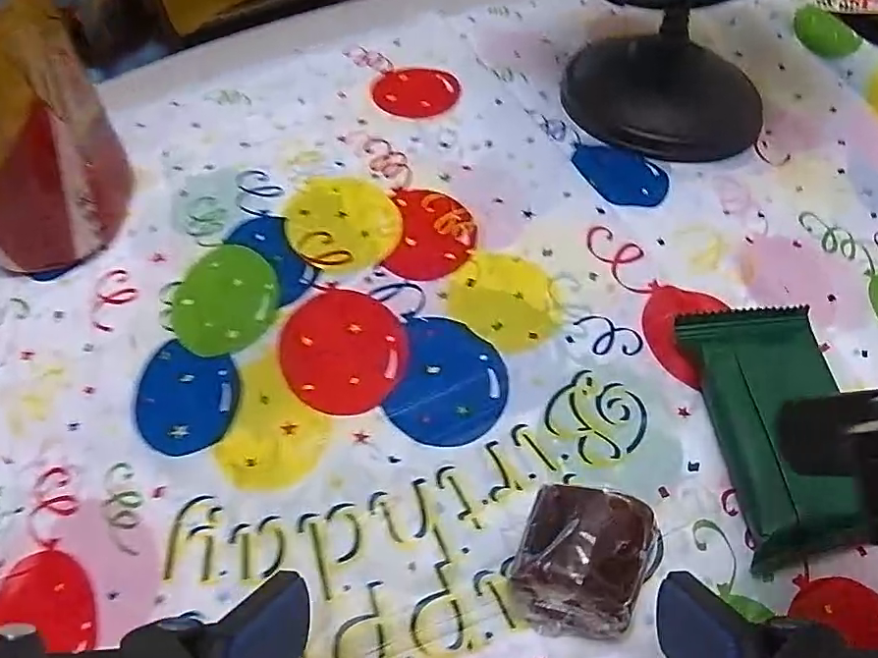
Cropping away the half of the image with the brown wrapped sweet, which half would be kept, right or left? left
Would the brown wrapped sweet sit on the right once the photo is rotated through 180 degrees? no
